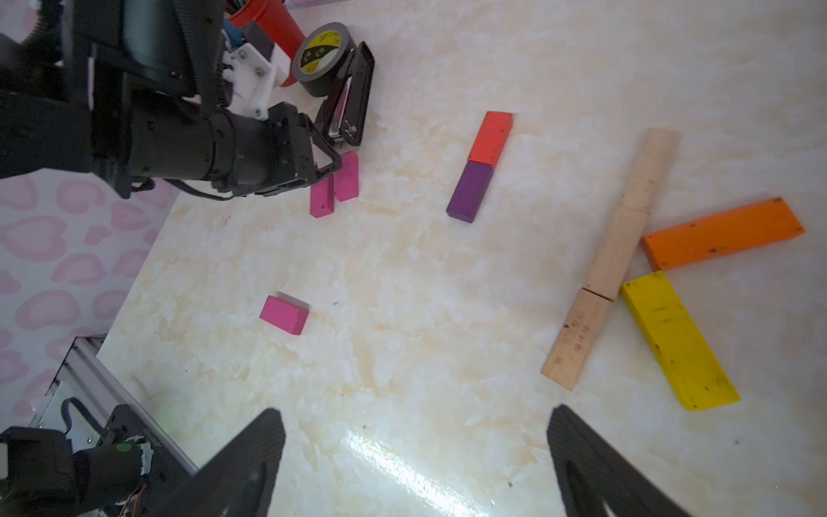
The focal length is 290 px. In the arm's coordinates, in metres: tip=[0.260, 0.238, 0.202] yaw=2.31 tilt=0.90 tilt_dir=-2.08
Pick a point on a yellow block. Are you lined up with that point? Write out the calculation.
Yellow block: at (676, 340)
Where the gripper would land if lowered vertically: (489, 398)
Error right in the image ≈ 0.141 m
Error up in the image ≈ 0.041 m
Image right, in the arm's axes = (cos(yaw), sin(yaw)) = (cos(2.31), sin(2.31)) = (-0.674, 0.739)
Image up, in the arm's axes = (-sin(yaw), cos(yaw)) = (-0.739, -0.674)
Move = error right × image right + error up × image up = 0.141 × (-0.674, 0.739) + 0.041 × (-0.739, -0.674) = (-0.125, 0.077) m
Goal = tip + move = (0.260, 0.238) + (-0.125, 0.077) = (0.135, 0.315) m
Distance to move = √((-0.125)² + 0.077²) = 0.147 m
Lined up (within 0.02 m)? 0.147 ≥ 0.02, so no
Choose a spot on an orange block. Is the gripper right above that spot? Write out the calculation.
Orange block: at (720, 232)
Where the gripper would land if lowered vertically: (489, 398)
Error right in the image ≈ 0.186 m
Error up in the image ≈ 0.113 m
Image right, in the arm's axes = (cos(yaw), sin(yaw)) = (cos(2.31), sin(2.31)) = (-0.674, 0.739)
Image up, in the arm's axes = (-sin(yaw), cos(yaw)) = (-0.739, -0.674)
Move = error right × image right + error up × image up = 0.186 × (-0.674, 0.739) + 0.113 × (-0.739, -0.674) = (-0.209, 0.061) m
Goal = tip + move = (0.260, 0.238) + (-0.209, 0.061) = (0.051, 0.299) m
Distance to move = √((-0.209)² + 0.061²) = 0.218 m
Lined up (within 0.02 m)? 0.218 ≥ 0.02, so no
